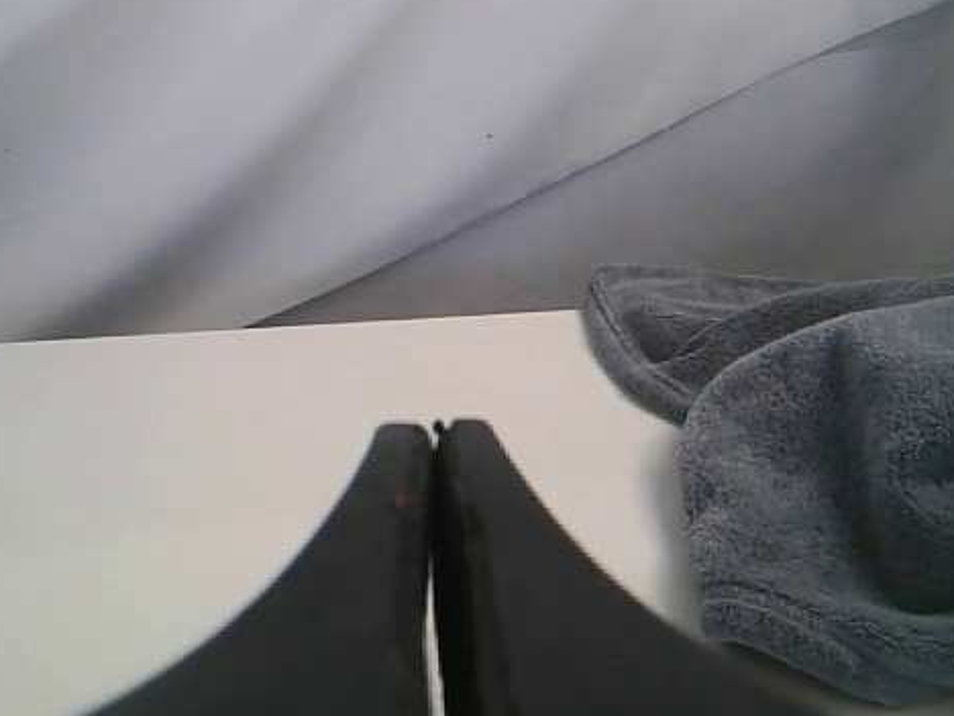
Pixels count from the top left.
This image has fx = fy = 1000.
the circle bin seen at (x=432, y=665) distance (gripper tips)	No circle bin in this image.
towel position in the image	(x=877, y=494)
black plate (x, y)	Black plate not found.
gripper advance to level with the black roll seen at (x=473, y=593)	Not in the image.
